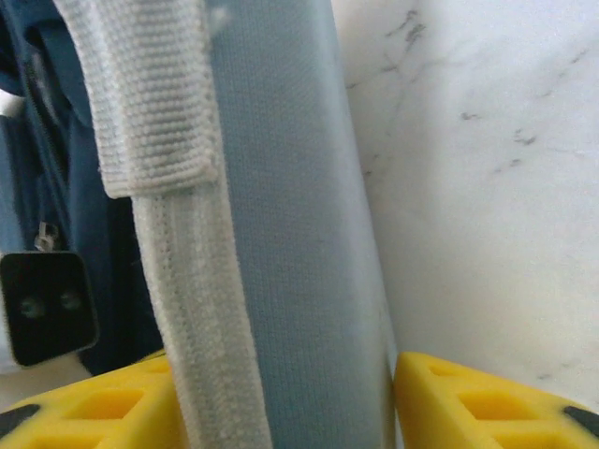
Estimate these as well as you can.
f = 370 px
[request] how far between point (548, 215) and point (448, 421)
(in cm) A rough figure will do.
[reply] Approximately 5 cm
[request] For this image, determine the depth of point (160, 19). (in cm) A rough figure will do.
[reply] Approximately 5 cm
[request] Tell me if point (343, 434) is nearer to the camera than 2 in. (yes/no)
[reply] No
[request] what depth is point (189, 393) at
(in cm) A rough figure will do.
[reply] Approximately 6 cm
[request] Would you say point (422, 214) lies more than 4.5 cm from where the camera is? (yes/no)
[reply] Yes
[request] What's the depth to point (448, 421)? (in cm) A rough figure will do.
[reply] Approximately 6 cm
